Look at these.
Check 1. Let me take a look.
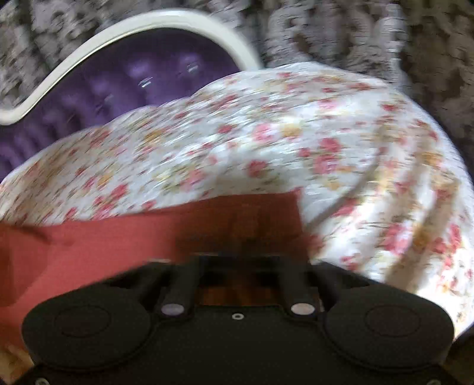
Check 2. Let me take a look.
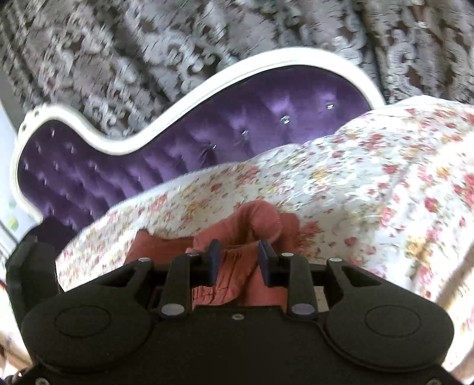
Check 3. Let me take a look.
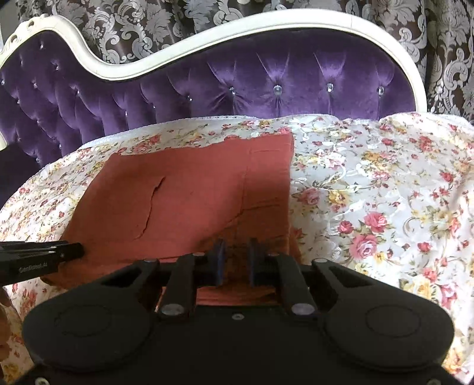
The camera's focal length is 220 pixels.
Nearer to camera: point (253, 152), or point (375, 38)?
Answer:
point (253, 152)
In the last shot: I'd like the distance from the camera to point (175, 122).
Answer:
44.7 centimeters
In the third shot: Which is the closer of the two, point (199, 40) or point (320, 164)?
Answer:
point (320, 164)
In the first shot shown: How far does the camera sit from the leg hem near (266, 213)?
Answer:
16.6 centimeters
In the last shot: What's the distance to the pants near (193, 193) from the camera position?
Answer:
22.3 centimeters
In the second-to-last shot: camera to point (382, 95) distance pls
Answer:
41.1 centimeters
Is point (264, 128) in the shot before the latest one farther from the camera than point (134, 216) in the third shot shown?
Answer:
yep
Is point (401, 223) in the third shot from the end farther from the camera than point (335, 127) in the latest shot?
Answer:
nope
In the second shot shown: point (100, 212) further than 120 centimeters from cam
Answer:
nope
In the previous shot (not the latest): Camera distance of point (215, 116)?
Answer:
48.7 centimeters
